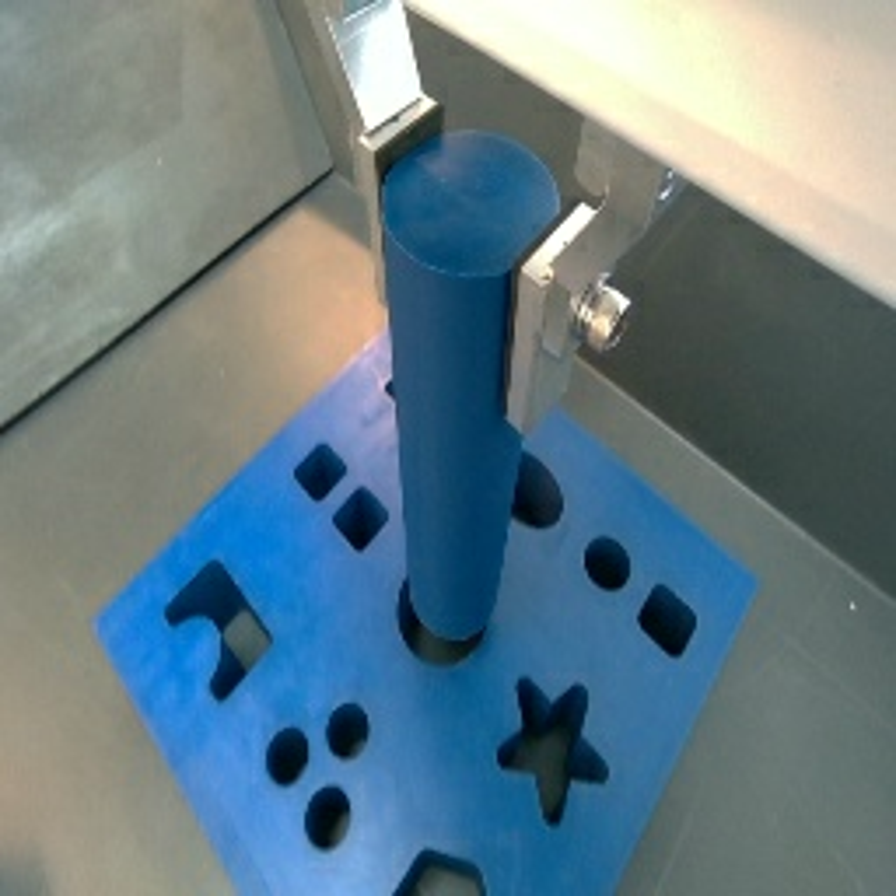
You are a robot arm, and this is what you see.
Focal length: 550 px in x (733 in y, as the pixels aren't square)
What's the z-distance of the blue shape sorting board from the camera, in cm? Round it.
It's about 25cm away.
